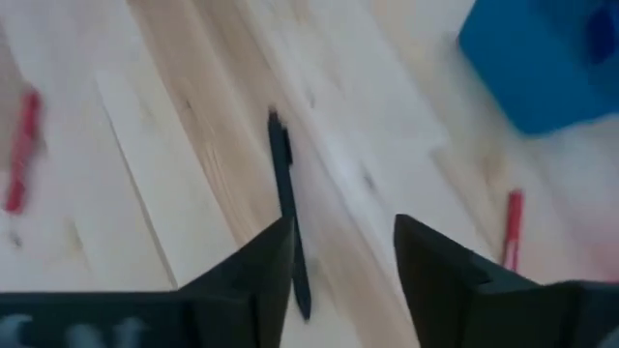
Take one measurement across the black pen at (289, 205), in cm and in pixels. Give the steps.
Physical span ≈ 14.5 cm
Edges: (274, 110), (308, 320)
Apparent span = sqrt((308 - 274)^2 + (320 - 110)^2) = 213 px
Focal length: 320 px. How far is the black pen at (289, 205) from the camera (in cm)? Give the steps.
Depth = focal length * physical span / apparent span = 320 * 14.5 / 213 = 21.8 cm
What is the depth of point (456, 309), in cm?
7.3
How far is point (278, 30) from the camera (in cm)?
25.0
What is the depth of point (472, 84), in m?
0.25
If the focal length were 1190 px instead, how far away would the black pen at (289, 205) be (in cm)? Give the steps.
Depth = focal length * physical span / apparent span = 1190 * 14.5 / 213 = 81.0 cm
